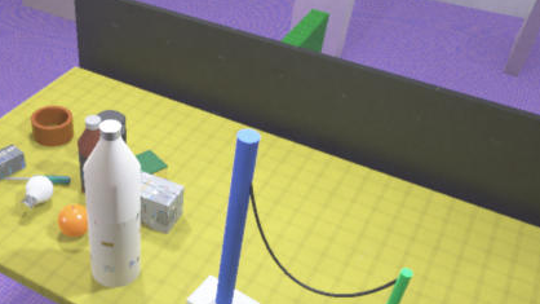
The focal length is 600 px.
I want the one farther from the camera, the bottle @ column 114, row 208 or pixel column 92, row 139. Pixel column 92, row 139
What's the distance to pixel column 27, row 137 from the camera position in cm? 130.9 centimetres
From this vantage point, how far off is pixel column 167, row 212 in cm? 110.0 centimetres
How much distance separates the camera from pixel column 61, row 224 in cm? 105.8 centimetres
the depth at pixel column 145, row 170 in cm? 122.3 centimetres
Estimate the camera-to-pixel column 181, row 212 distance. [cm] 117.4 centimetres
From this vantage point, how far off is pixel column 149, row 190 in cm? 111.5 centimetres
